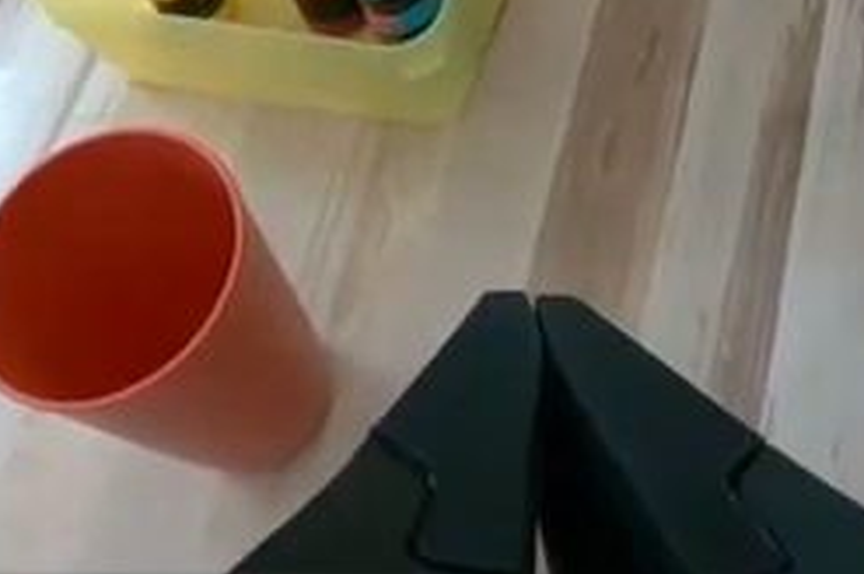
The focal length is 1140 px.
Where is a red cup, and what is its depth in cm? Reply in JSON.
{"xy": [134, 299], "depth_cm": 37.3}
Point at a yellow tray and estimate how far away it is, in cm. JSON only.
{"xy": [463, 47], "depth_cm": 43.3}
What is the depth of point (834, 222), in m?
0.394
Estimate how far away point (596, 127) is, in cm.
43.6
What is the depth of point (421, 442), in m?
0.073
